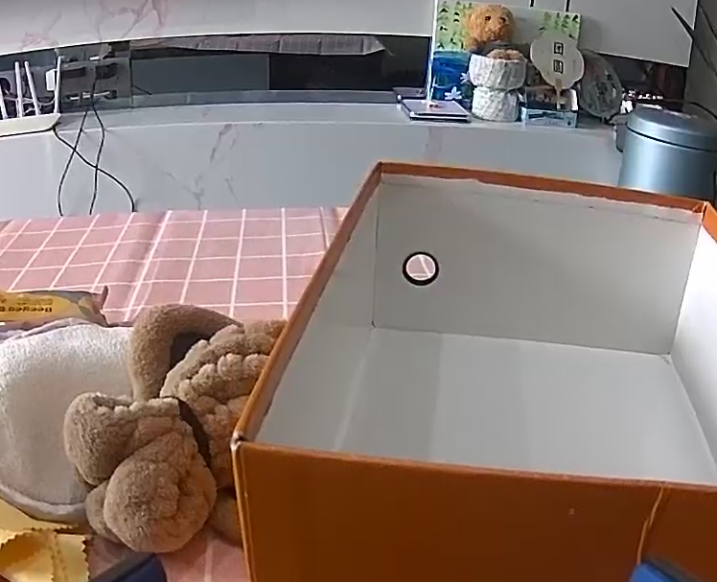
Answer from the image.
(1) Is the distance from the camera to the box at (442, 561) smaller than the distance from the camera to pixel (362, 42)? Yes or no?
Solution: Yes.
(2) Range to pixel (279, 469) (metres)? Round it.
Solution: 0.18 m.
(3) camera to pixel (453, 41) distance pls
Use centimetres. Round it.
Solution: 180 cm.
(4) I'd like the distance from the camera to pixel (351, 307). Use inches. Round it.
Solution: 15 in.
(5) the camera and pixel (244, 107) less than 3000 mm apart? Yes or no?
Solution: Yes.
